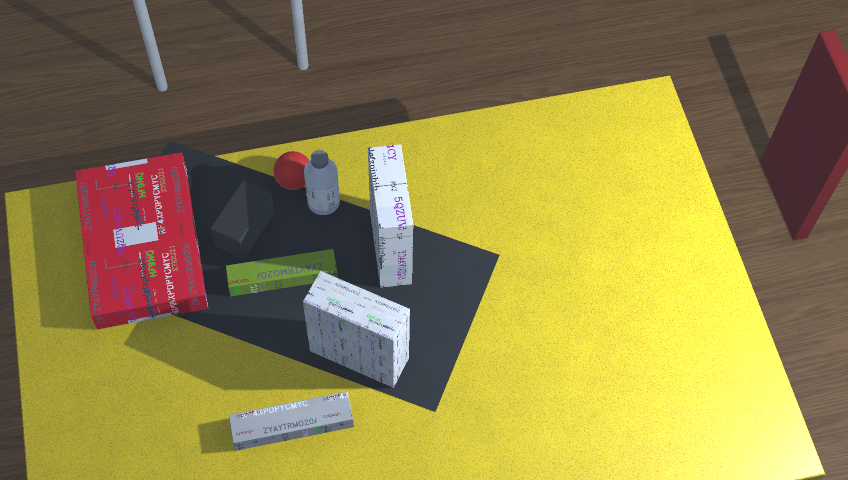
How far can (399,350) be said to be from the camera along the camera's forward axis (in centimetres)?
204.3

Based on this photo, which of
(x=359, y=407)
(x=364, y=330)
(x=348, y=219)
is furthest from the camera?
(x=348, y=219)

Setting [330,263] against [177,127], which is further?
[177,127]

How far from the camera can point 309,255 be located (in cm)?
220.4

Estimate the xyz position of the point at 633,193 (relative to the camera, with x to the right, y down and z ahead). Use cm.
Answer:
(38.0, -8.4, 232.0)

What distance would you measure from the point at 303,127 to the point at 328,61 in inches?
8.80

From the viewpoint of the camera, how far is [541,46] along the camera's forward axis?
350.5 centimetres

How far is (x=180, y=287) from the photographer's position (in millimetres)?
2151

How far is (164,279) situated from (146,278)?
0.100ft

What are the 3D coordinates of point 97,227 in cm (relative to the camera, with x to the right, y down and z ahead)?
(-56.3, -2.2, 220.4)

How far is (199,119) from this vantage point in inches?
132.60

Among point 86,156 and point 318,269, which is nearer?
point 318,269

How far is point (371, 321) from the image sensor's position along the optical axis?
1975 millimetres

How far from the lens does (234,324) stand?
2.178 metres

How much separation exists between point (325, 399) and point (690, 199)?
763mm

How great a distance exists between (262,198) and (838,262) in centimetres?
164.2

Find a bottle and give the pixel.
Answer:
[321, 183]

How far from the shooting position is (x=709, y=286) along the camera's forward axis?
7.320ft
